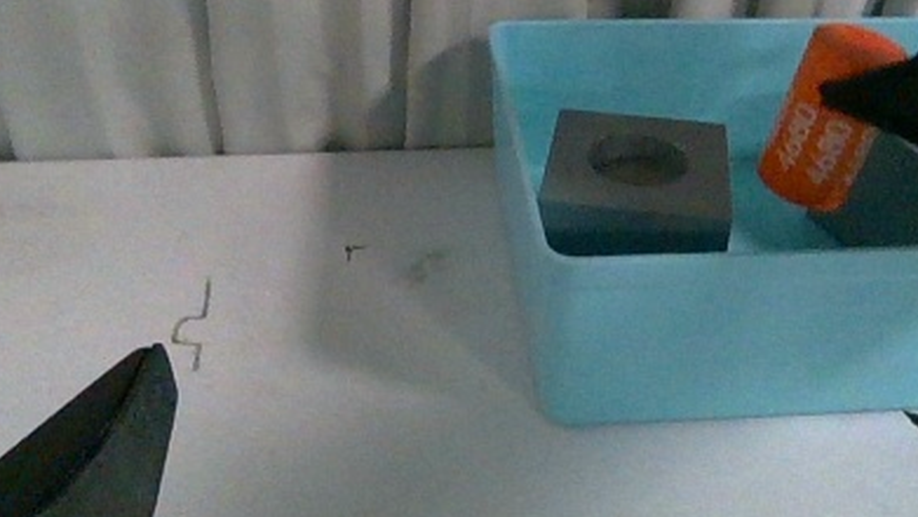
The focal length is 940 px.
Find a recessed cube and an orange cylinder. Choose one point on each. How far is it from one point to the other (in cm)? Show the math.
Recessed cube: at (635, 186), depth ~ 45.5 cm
Orange cylinder: at (818, 146), depth ~ 46.8 cm
Gap across the image ~ 9.6 cm
Depth gap = 46.8 - 45.5 = 1.3 cm
Straight-line distance = sqrt(gap across the image**2 + depth gap**2) = sqrt(9.6**2 + 1.3**2) = 9.7 cm
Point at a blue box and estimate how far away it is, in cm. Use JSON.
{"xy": [783, 351], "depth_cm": 41.0}
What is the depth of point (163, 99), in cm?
61.1
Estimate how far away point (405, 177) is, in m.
0.615
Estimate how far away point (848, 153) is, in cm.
46.4
